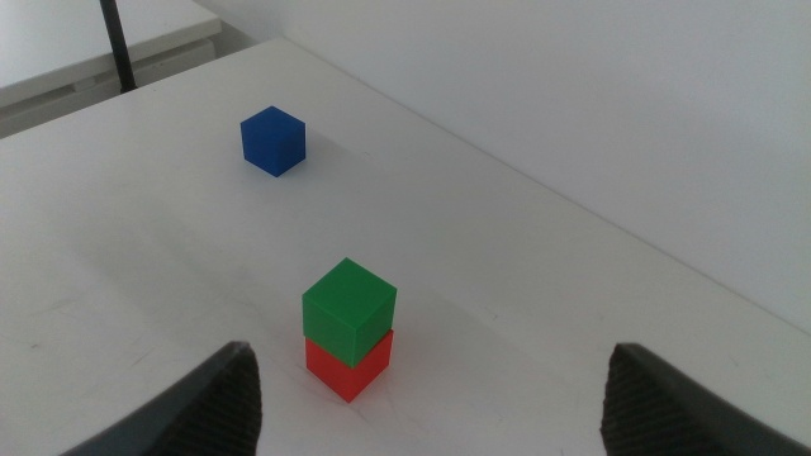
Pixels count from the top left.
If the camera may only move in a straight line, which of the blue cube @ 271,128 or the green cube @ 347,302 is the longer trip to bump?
the blue cube
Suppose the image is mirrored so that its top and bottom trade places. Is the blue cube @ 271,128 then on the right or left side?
left
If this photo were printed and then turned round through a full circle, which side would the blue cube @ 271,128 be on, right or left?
left
